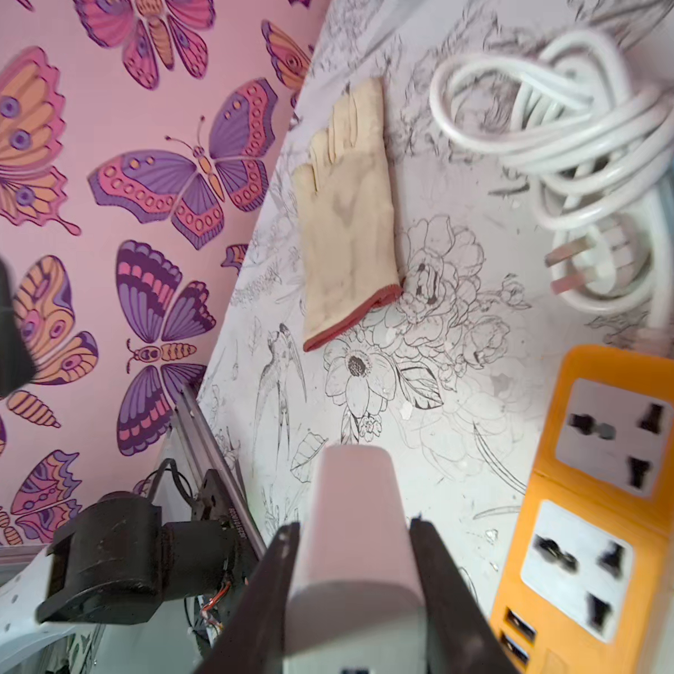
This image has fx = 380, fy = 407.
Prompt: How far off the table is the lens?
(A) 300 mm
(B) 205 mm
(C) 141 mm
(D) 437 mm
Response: (B)

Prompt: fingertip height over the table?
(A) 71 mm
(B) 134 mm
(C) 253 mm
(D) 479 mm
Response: (B)

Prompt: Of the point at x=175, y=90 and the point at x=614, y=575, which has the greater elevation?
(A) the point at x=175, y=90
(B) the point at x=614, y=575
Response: (A)

